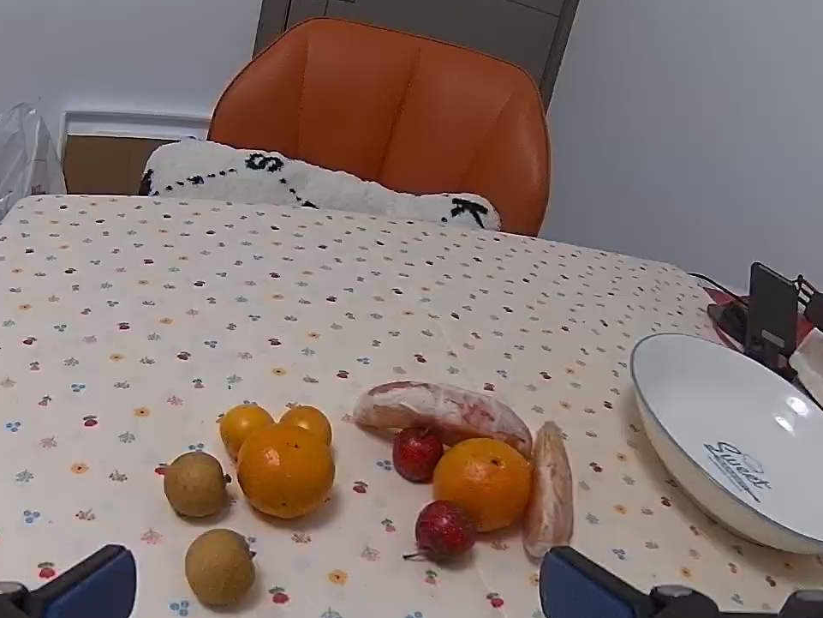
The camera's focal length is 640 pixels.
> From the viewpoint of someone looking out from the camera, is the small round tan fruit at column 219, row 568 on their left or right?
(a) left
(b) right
a
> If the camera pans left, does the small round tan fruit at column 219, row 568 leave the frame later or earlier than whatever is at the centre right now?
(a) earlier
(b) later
b
